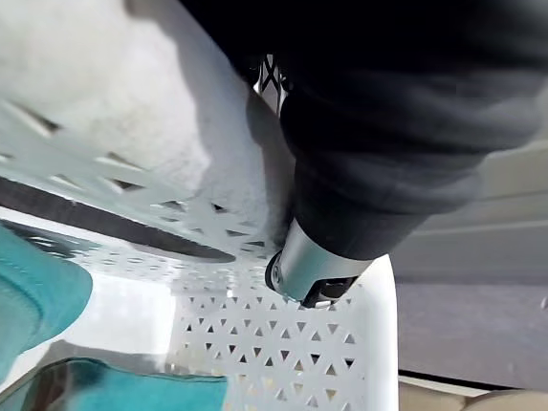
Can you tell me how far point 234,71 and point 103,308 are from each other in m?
0.220

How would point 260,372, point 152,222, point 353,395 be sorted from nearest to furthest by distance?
point 152,222
point 353,395
point 260,372

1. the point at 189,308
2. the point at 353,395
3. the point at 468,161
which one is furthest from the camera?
the point at 189,308

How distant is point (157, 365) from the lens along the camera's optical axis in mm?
237

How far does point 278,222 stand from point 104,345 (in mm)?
205

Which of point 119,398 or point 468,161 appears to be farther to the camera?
point 119,398

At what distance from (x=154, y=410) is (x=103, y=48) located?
217 millimetres

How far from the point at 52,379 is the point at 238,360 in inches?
4.33

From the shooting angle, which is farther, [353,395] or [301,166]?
[353,395]

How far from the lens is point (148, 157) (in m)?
0.062

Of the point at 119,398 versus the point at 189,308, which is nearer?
the point at 119,398

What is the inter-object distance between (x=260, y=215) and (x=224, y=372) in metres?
0.177

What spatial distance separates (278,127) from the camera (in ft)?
0.242

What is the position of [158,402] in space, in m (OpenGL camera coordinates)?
(-0.076, -0.130, -0.188)

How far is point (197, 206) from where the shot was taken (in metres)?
0.078

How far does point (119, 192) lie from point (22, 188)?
2.62 inches

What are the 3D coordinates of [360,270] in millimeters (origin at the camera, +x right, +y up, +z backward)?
(24, -18, -80)

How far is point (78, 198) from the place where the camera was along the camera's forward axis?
7.7cm

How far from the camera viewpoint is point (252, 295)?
8.14 inches

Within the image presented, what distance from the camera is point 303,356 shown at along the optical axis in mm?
171

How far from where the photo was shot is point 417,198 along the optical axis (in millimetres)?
58

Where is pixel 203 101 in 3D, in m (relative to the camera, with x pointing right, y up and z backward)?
(-0.014, 0.020, -0.057)

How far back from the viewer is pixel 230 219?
0.269 feet
